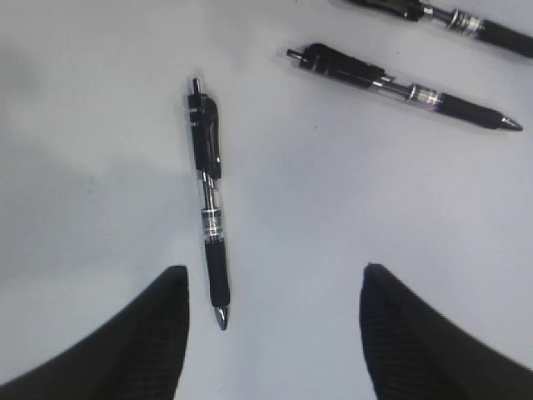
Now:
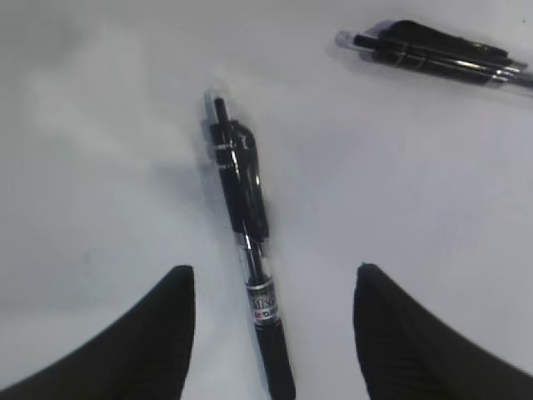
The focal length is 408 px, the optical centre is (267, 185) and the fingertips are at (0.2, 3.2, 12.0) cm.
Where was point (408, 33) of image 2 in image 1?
[319, 50]
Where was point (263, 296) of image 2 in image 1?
[212, 218]
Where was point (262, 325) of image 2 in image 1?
[210, 240]
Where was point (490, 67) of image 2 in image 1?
[372, 77]
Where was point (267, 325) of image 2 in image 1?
[213, 240]
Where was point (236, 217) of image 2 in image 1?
[199, 159]
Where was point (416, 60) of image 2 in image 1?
[324, 68]
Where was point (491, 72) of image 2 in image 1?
[372, 80]
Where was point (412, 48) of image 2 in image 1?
[321, 60]
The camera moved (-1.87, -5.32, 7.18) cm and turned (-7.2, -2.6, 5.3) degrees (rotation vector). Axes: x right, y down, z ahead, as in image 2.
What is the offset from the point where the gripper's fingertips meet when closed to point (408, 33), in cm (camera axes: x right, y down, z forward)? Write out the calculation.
Match in image 1: (319, 50)
Lens distortion: small
With the camera's turn undone = (319, 50) rotated by (7.2, 2.6, -5.3) degrees = (325, -16)
Shift in x = 325 - 408 = -83 px
Pixels from centre = 325 - 267 = 58 px
Depth = (focal length · move right - pixels from centre · move ahead) / shift = (408 · (-1.87) - 58 · 7.18) / (-83) = (-762.96 - 416.44) / (-83) = -1179.4 / (-83) = 14.2 cm
Right of the camera = (x - centre x) · depth / focal length = (408 - 267) · 14.2 / 408 = 4.9 cm
Down from the camera = (y - centre y) · depth / focal length = (33 - 185) · 14.2 / 408 = -5.3 cm
From the fingertips = (right, down, depth) - fingertips = (4.9, -5.3, 14.2) - (0.2, 3.2, 12.0) = (4.7, -8.5, 2.2) cm
Between the fingers? no
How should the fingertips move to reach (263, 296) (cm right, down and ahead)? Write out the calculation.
Match in image 1: (212, 218)
Lens distortion: small
With the camera's turn undone = (212, 218) rotated by (7.2, 2.6, -5.3) degrees = (232, 171)
Shift in y = 171 - 296 = -125 px
Pixels from centre = 171 - 185 = -14 px
Depth = (focal length · move down - pixels from centre · move ahead) / shift = (408 · (-5.32) - (-14) · 7.18) / (-125) = (-2170.56 - (-100.52)) / (-125) = -2070.04 / (-125) = 16.6 cm
Right of the camera = (x - centre x) · depth / focal length = (263 - 267) · 16.6 / 408 = -0.2 cm
Down from the camera = (y - centre y) · depth / focal length = (296 - 185) · 16.6 / 408 = 4.5 cm
From the fingertips = (right, down, depth) - fingertips = (-0.2, 4.5, 16.6) - (0.2, 3.2, 12.0) = (-0.4, 1.3, 4.6) cm
Between the fingers? no
